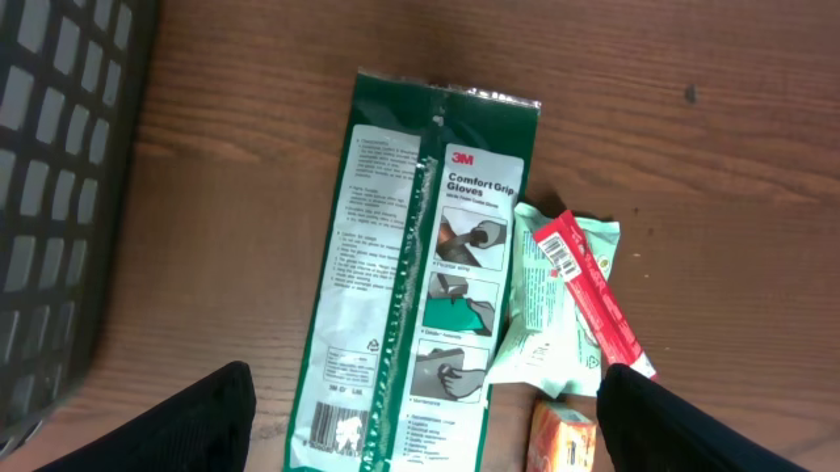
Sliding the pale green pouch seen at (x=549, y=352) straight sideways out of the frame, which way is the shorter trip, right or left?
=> Right
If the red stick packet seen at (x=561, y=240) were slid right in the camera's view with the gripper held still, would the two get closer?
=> No
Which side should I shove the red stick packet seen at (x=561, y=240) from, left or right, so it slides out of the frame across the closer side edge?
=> Left
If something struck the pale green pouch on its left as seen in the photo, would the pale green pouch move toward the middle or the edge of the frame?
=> The edge
